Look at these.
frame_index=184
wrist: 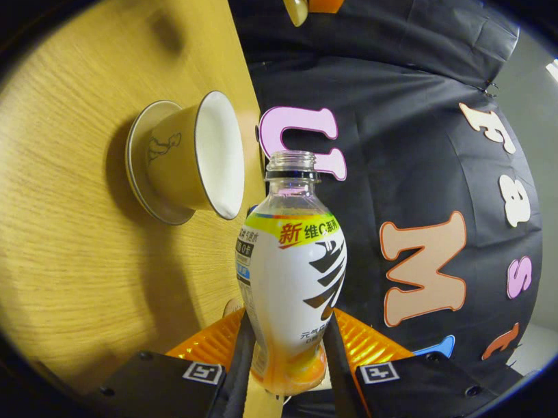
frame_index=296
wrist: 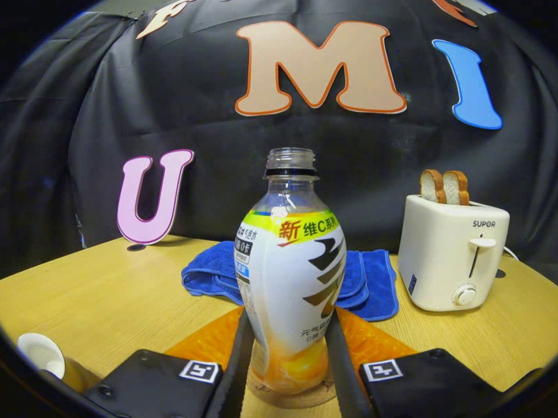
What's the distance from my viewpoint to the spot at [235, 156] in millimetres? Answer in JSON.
{"result_mm": 497}
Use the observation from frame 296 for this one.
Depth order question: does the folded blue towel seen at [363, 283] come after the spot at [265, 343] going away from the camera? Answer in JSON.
{"result": true}
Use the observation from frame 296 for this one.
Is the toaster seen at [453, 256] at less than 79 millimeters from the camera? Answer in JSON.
{"result": false}
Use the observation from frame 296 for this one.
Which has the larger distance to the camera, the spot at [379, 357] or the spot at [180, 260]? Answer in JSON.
{"result": "spot at [180, 260]"}
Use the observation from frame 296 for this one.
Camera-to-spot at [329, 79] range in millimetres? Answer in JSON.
{"result_mm": 379}
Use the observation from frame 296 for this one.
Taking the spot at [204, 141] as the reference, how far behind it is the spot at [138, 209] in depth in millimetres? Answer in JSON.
{"result_mm": 89}
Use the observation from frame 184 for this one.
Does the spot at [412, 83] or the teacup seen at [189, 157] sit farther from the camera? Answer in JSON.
{"result": "spot at [412, 83]"}
